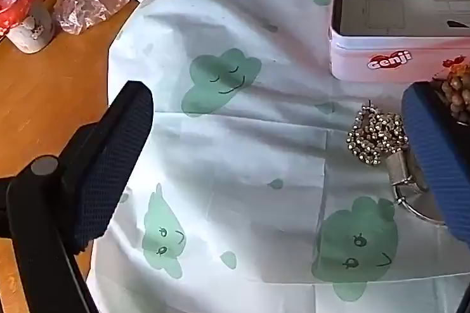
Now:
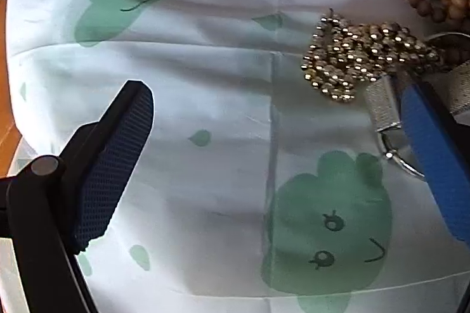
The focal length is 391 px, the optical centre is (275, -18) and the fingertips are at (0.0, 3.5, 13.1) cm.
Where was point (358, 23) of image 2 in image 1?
[387, 112]
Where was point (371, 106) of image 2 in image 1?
[390, 168]
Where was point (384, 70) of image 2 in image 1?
[401, 145]
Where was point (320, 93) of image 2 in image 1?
[358, 158]
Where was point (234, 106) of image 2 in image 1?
[299, 164]
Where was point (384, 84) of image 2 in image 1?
[399, 155]
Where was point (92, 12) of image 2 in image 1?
[195, 91]
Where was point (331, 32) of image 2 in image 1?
[368, 117]
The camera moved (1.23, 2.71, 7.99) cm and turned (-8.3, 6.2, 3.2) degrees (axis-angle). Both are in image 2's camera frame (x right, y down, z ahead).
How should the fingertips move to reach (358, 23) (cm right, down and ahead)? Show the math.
Match in image 1: (387, 112)
Lens distortion: too large to triangulate
Depth by eye ≈ 18.4 cm
Right of the camera = (x - centre x) * depth / focal length = (358 - 275) * 18.4 / 391 = 3.9 cm
Down from the camera = (y - centre y) * depth / focal length = (23 - (-18)) * 18.4 / 391 = 1.9 cm
Offset = (right, down, depth) - fingertips = (3.9, 1.9, 18.4) - (0.0, 3.5, 13.1) = (3.9, -1.6, 5.3) cm
Is that point where the fingertips would close? no
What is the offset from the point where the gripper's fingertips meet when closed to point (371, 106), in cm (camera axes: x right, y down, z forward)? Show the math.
Match in image 1: (390, 168)
Lens distortion: too large to triangulate
Depth by eye ≈ 14.2 cm
Right of the camera ≈ 3.7 cm
Down from the camera ≈ 4.8 cm
Offset = (right, down, depth) - fingertips = (3.7, 4.8, 14.2) - (0.0, 3.5, 13.1) = (3.7, 1.3, 1.1) cm
Is that point where the fingertips would close? maybe
